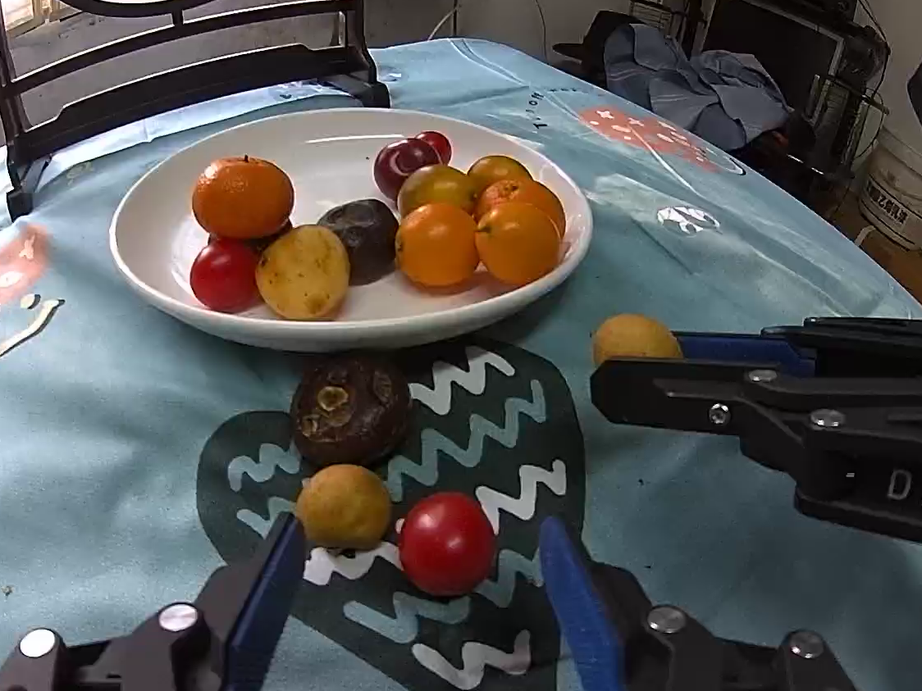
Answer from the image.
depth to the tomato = 135 mm.
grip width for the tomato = 28 mm.
